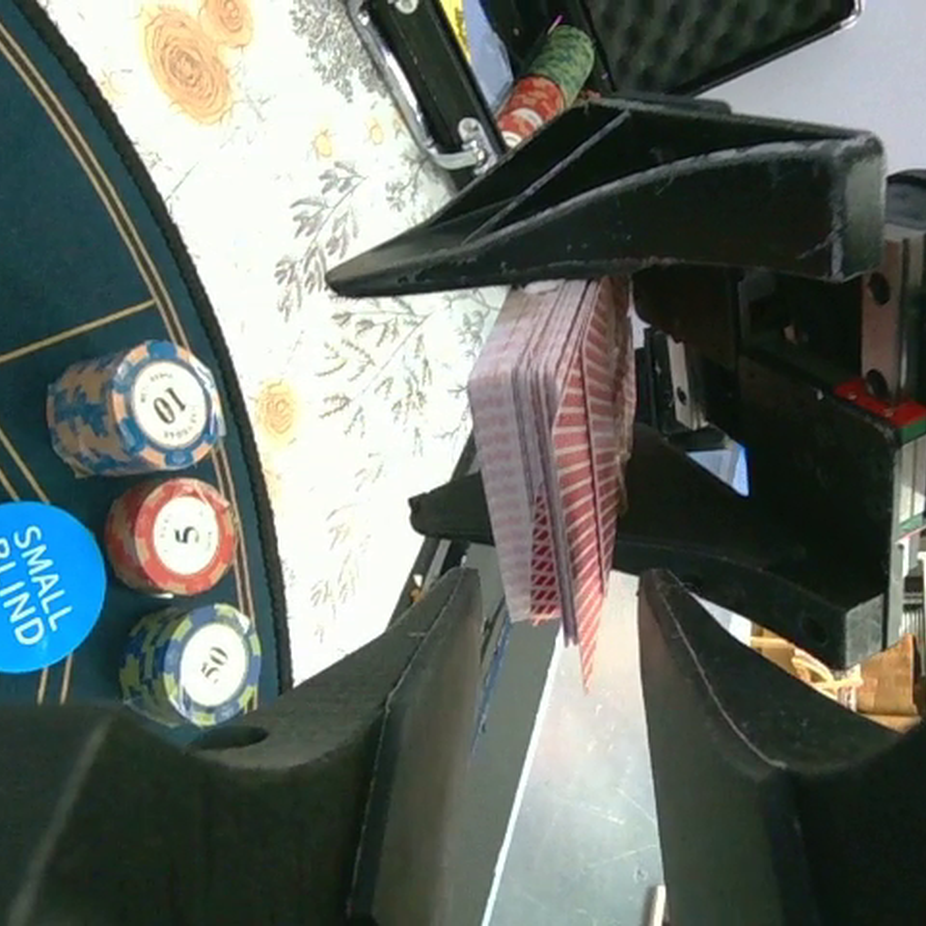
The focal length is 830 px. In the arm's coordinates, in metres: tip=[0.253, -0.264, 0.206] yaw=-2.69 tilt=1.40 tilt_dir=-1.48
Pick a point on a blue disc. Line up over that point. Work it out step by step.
Blue disc: at (16, 568)
Where the gripper would land: (562, 576)
Offset right in the image ~ 0.009 m (measured parallel to the ground, though from here the point appears left of the landing spot)
Offset up in the image ~ 0.017 m
Image right, in the arm's axes = (cos(yaw), sin(yaw)) = (cos(-2.69), sin(-2.69)) = (-0.900, -0.436)
Image up, in the arm's axes = (-sin(yaw), cos(yaw)) = (0.436, -0.900)
Move = offset right * image right + offset up * image up = 0.009 * (-0.900, -0.436) + 0.017 * (0.436, -0.900) = (-0.001, -0.019) m
Goal = tip + move = (0.253, -0.264) + (-0.001, -0.019) = (0.252, -0.283) m
Distance to move = sqrt((-0.001)**2 + (-0.019)**2) = 0.019 m
Lined up before moving (within 0.02 m)? 0.019 < 0.02, so yes
